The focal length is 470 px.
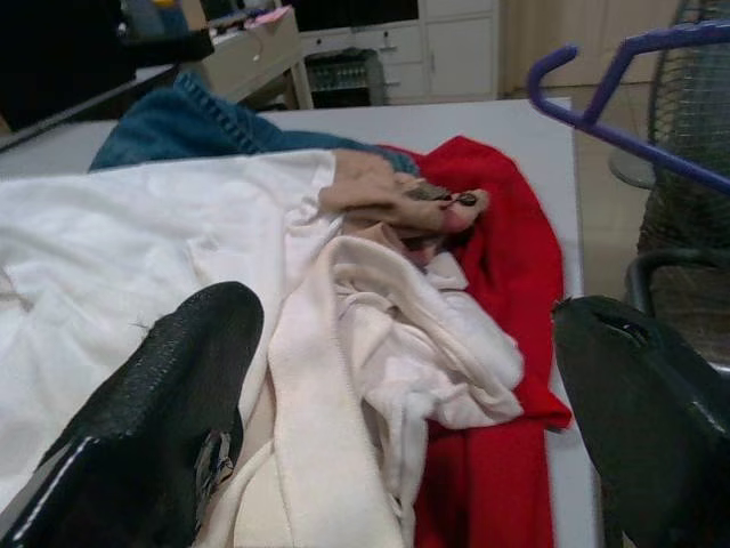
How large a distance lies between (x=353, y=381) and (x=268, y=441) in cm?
3.4

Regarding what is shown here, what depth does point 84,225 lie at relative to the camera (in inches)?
8.22

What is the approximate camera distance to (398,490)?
14.6 cm

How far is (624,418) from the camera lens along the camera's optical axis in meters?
0.075

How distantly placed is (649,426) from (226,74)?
1.145 meters

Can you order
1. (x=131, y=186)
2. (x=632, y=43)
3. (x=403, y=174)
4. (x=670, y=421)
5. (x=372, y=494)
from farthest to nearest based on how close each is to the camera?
(x=403, y=174) > (x=131, y=186) > (x=632, y=43) > (x=372, y=494) > (x=670, y=421)

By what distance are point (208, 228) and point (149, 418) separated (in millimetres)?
186

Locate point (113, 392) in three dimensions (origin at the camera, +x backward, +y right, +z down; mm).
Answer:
(-61, -34, 15)

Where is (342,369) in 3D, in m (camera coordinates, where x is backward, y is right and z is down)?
(-0.164, -0.009, 0.033)

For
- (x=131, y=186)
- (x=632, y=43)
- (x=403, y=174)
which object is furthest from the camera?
(x=403, y=174)

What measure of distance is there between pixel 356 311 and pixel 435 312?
0.033 meters

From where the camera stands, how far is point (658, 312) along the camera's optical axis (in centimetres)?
68.0

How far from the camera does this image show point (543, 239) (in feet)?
0.849

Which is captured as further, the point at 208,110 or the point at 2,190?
the point at 208,110

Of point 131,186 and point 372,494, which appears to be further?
point 131,186

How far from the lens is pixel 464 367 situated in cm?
17.8

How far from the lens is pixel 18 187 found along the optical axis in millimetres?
216

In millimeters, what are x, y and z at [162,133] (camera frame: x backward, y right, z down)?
(-281, -126, -87)

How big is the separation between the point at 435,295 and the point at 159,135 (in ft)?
0.655

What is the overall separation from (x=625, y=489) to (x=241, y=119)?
0.291m

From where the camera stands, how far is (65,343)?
0.500ft

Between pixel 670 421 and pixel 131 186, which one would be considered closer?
pixel 670 421

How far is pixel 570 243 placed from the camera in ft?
0.913
